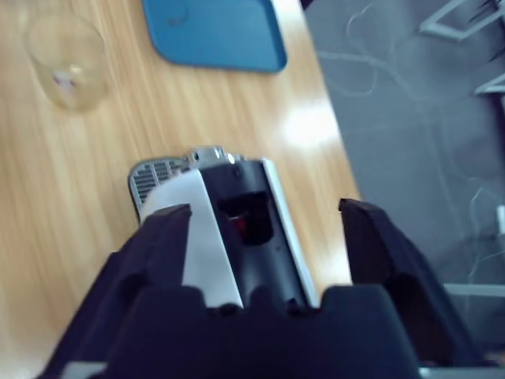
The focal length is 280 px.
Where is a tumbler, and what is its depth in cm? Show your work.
Pixel: (66, 61)
Edges: (54, 13), (86, 110)
Apparent span = sqrt((86 - 54)^2 + (110 - 13)^2) = 102 px
True span ≈ 13.0 cm
Depth = focal length * true span / apparent span = 280 * 13.0 / 102 = 35.7 cm
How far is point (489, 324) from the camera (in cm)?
214.8
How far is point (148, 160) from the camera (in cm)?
35.8
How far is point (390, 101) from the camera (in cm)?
196.8
